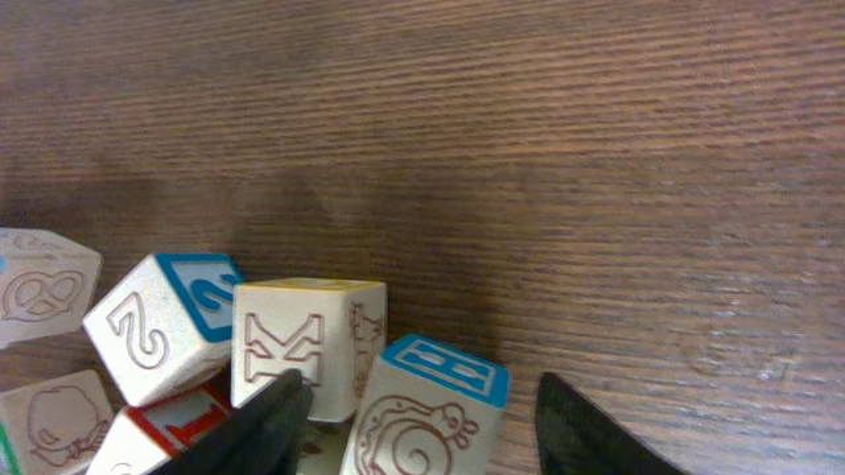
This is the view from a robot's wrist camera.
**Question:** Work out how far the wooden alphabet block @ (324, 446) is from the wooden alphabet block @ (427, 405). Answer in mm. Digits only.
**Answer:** 31

